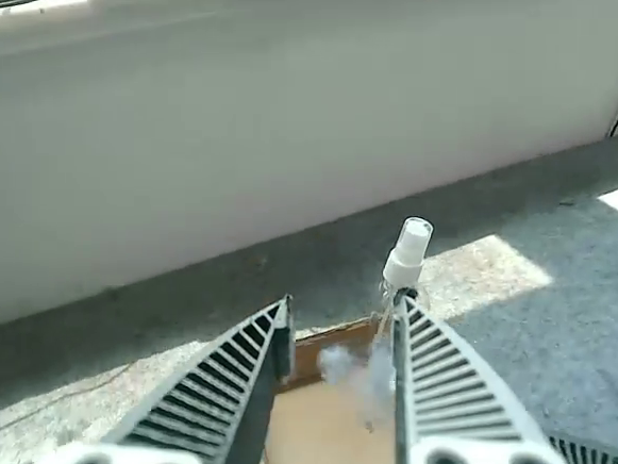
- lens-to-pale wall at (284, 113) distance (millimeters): 462
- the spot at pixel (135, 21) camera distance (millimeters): 352
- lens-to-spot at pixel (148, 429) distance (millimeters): 87
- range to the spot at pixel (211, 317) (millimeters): 449
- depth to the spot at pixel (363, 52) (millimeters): 459
